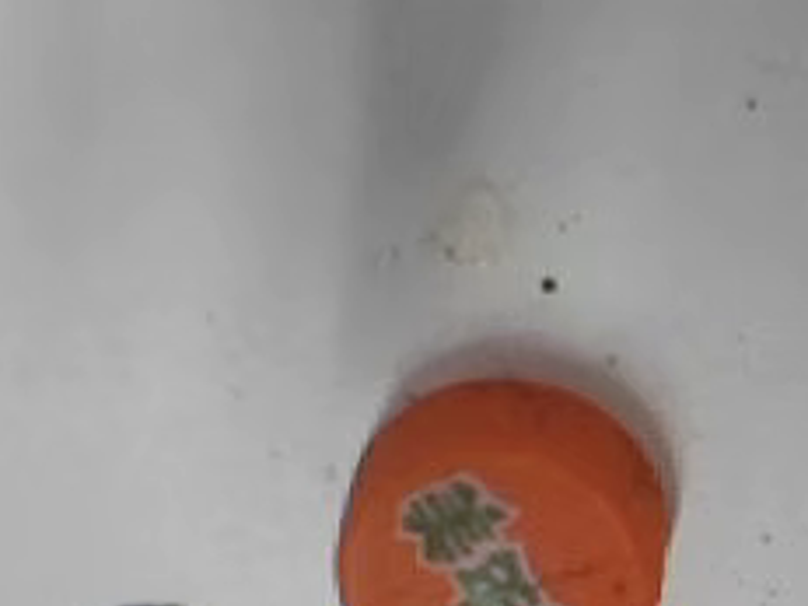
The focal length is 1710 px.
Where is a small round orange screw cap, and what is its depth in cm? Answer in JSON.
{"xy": [501, 548], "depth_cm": 14.0}
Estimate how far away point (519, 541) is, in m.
0.140
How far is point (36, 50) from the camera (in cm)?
13.6
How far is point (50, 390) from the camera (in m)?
0.148
